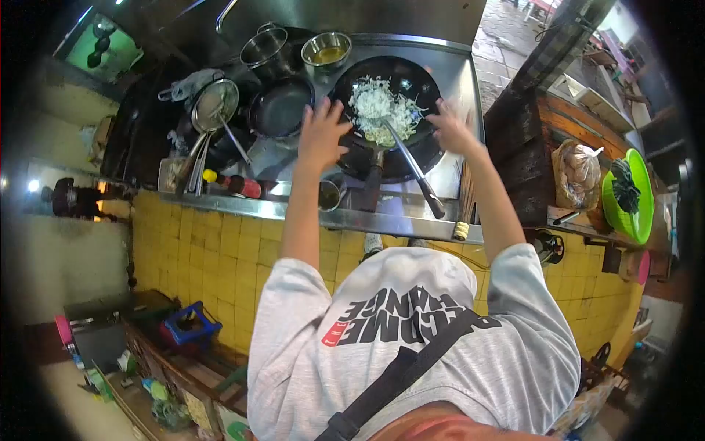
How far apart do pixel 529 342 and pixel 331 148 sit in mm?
422

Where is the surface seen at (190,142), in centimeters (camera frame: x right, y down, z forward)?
(-68.9, -32.9, 77.5)

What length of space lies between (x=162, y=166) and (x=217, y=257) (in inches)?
36.13

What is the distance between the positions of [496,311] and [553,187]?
55.0 cm

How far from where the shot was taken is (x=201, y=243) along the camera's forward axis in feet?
5.343

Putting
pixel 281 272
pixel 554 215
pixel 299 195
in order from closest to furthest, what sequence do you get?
pixel 281 272 < pixel 299 195 < pixel 554 215

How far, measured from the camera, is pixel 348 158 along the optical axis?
72.5 cm

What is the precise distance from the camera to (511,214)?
1.063ft

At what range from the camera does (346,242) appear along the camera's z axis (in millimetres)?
1415

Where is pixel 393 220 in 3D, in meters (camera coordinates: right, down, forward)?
(0.142, 0.007, 0.699)

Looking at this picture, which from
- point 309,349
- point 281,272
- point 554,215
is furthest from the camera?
point 554,215

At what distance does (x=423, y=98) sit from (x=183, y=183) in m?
0.946

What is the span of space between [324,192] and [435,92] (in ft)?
1.642

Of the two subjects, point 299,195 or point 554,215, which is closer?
point 299,195

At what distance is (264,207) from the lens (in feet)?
2.721

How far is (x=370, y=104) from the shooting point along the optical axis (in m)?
0.699

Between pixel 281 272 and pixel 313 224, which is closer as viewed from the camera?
pixel 281 272

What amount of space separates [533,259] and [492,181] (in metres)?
0.154

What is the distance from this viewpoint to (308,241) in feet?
1.281

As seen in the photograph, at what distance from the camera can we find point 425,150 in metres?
0.650

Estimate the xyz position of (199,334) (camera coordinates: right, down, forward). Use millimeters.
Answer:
(-1132, 889, 1281)

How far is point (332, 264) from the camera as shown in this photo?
1450 mm
